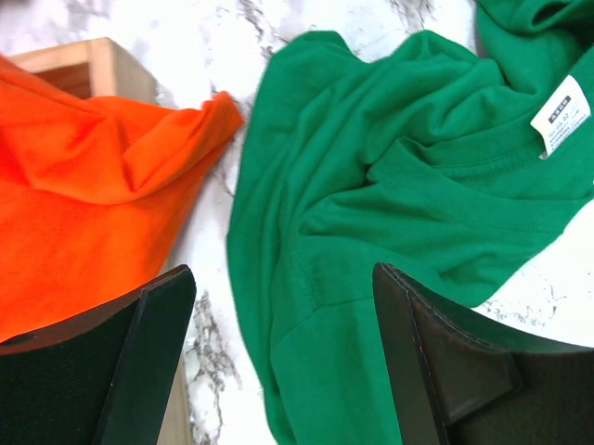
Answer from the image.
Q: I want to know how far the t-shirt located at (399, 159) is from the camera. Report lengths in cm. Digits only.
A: 21
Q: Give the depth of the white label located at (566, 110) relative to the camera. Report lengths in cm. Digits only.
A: 18
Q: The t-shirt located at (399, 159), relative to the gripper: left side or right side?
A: right
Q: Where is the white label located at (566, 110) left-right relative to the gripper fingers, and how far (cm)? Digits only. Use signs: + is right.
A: 14
